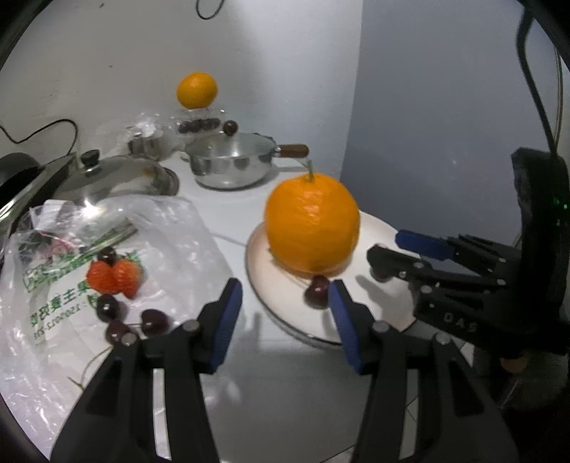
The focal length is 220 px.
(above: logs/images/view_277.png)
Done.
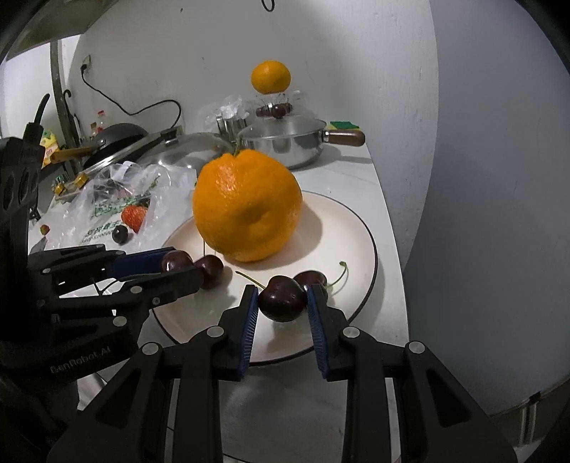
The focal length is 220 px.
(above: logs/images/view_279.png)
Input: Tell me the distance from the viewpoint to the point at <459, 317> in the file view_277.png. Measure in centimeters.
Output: 7.4 cm
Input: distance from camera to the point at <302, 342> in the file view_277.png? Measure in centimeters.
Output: 16.1 cm
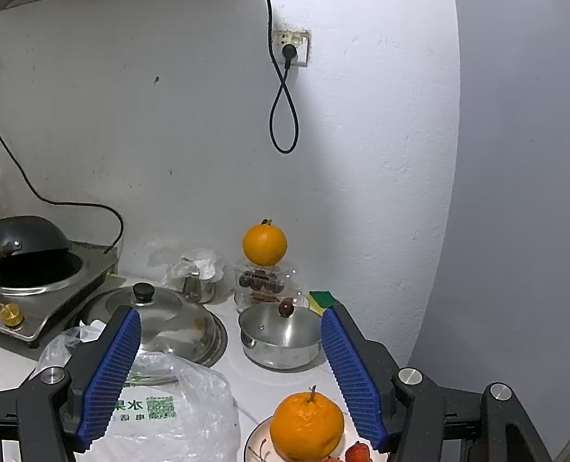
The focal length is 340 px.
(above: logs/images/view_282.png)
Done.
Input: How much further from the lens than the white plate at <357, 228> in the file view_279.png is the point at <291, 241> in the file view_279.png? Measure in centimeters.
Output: 3.0 cm
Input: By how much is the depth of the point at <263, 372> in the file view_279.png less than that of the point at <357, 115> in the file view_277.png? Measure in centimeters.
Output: 34.4 cm
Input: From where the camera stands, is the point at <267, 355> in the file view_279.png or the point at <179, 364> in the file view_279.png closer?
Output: the point at <179, 364> in the file view_279.png
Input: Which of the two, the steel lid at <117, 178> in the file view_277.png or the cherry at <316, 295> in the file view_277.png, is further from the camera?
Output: the steel lid
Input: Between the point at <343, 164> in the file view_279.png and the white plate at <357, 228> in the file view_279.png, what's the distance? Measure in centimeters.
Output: 22.6 cm
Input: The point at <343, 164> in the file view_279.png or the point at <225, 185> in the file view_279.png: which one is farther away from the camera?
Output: the point at <343, 164> in the file view_279.png
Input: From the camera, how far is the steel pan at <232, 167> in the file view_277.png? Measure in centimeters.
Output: 32.0 cm
